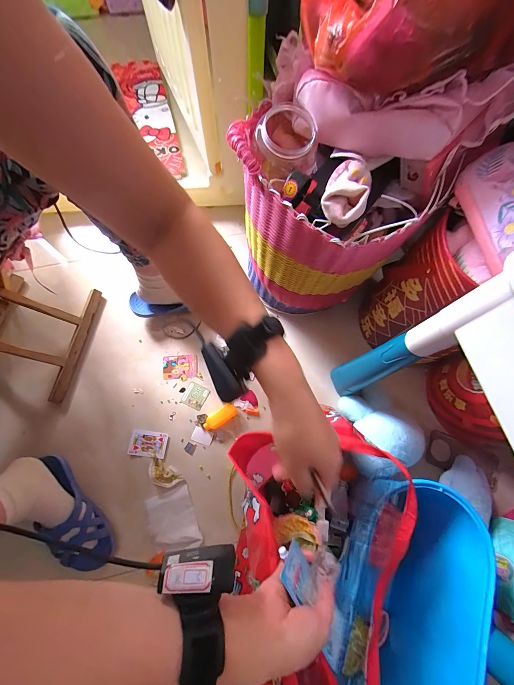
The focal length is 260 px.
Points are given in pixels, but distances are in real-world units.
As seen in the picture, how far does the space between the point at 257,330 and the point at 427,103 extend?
41.4 cm

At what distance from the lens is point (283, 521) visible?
0.469m

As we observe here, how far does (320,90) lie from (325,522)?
2.279 ft

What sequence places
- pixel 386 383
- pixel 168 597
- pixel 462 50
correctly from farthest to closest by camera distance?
pixel 386 383 → pixel 462 50 → pixel 168 597

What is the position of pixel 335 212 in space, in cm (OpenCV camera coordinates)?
(10.5, -17.4, 36.5)

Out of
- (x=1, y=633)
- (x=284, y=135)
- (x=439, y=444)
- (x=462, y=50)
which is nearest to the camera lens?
(x=1, y=633)

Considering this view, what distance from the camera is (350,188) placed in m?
0.360

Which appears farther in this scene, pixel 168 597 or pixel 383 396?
pixel 383 396

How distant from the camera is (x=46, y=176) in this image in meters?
0.209

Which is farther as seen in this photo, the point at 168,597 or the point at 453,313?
the point at 453,313

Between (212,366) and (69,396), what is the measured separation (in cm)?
54.3

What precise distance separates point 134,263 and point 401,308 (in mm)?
554

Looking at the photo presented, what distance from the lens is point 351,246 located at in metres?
0.403

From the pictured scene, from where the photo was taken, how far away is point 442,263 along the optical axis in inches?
16.87

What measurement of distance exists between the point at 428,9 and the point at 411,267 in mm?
313

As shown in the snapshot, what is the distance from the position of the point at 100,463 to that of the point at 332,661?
547 mm

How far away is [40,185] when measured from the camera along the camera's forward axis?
1.086 feet

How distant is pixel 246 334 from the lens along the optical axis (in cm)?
25.4

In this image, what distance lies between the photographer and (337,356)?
2.375 ft

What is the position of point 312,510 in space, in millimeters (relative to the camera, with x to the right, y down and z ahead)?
(100, 303, 464)

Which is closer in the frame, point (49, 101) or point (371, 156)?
point (49, 101)

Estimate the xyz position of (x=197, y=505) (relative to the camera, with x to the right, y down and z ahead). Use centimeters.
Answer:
(-13.2, 36.7, 57.3)

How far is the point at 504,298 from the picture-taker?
0.798ft
